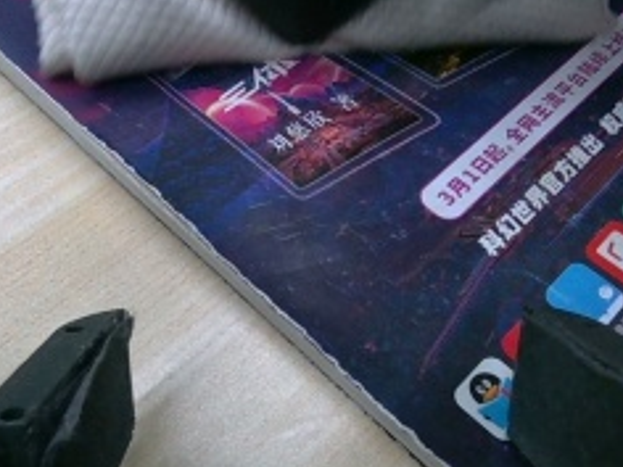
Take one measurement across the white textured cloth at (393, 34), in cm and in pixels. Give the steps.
Real span ≈ 13.9 cm
Opposite edges: (40, 34), (590, 34)
Span in the image = 590 - 40 = 550 px
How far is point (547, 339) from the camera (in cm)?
8.1
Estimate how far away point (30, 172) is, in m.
0.139
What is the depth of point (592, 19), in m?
0.147
